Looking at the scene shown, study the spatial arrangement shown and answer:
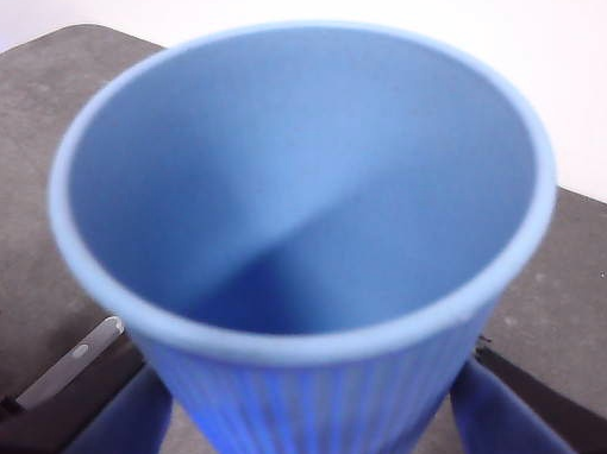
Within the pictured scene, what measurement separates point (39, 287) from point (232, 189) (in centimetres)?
47.1

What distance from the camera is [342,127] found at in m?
0.12

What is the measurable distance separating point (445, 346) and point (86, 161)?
0.203ft

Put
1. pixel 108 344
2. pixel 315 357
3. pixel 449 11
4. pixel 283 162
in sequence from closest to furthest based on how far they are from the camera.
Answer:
pixel 315 357
pixel 283 162
pixel 108 344
pixel 449 11

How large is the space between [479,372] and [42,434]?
0.09 meters

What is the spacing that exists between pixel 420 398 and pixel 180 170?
66mm

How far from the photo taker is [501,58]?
673 millimetres

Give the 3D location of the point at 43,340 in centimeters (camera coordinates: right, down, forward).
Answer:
(-23.2, 10.2, 48.4)

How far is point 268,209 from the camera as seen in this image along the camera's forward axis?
5.35 inches

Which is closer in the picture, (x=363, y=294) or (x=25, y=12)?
(x=363, y=294)

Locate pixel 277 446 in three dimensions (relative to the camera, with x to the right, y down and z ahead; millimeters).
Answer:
(-4, 36, 87)

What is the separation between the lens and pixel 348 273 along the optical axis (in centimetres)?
14.9

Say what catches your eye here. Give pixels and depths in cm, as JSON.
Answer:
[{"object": "blue ribbed cup", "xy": [304, 254], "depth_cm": 14.8}]

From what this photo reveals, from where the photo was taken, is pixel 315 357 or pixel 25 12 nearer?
pixel 315 357

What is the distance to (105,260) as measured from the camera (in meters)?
0.09

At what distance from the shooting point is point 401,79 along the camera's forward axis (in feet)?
0.36

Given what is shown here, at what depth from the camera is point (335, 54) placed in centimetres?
11.1

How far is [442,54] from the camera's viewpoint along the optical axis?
0.10 meters
